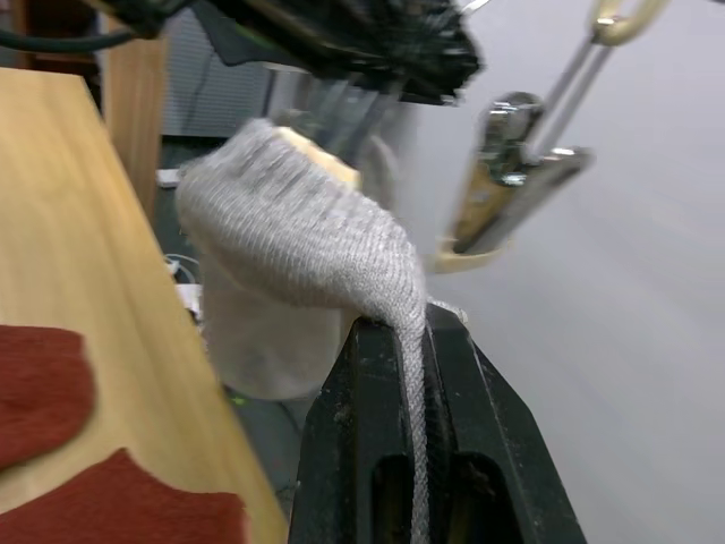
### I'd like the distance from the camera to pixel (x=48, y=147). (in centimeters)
I'd estimate 34.5 centimeters.

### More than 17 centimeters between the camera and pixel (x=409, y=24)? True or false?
false

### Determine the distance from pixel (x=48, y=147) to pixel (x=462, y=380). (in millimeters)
Close to 402 millimeters.

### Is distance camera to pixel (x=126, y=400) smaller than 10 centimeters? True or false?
false

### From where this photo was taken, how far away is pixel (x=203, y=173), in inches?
Depth: 3.6 inches.

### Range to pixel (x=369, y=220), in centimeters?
The depth is 8.6 centimeters.

